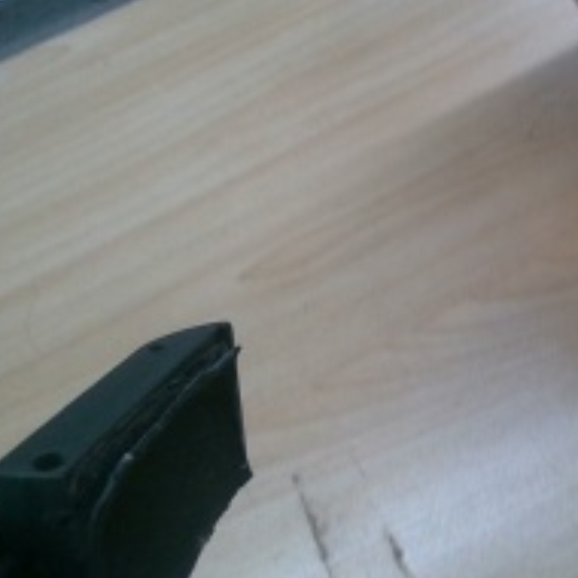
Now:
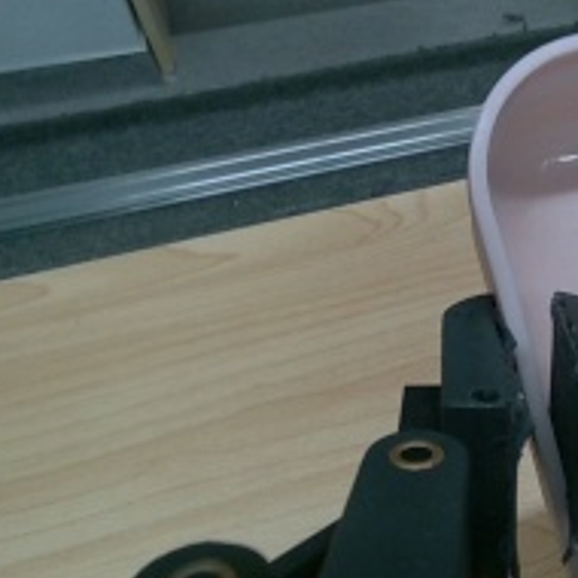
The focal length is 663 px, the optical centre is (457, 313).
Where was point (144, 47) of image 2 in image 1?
out of view
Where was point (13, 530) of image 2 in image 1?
[108, 217]
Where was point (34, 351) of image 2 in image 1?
[76, 93]
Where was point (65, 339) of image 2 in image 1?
[99, 78]
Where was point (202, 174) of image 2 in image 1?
hidden
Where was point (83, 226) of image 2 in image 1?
hidden
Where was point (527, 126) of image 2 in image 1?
out of view
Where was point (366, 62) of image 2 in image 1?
out of view
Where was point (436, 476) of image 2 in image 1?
on the gripper
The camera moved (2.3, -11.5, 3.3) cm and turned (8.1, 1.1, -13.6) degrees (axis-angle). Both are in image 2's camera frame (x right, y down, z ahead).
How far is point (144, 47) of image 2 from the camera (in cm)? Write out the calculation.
Same point in image 1: out of view, so can't triangulate
Estimated depth ≈ 126.9 cm
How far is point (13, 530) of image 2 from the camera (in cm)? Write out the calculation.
Same point in image 1: (108, 217)
Lens distortion: small
With the camera's turn undone = (108, 217) rotated by (-8.1, -1.1, 13.6) degrees = (120, 230)
Parallax in y = 230 − 530 = -300 px
Pixels from centre = 230 − 313 = -83 px
Depth = (focal length × move down − pixels from centre × move ahead) ÷ parallax = (663 × (-11.5) − (-83) × 3.3) ÷ (-300) = (-7624.5 − (-273.9)) ÷ (-300) = -7350.6 ÷ (-300) = 24.5 cm
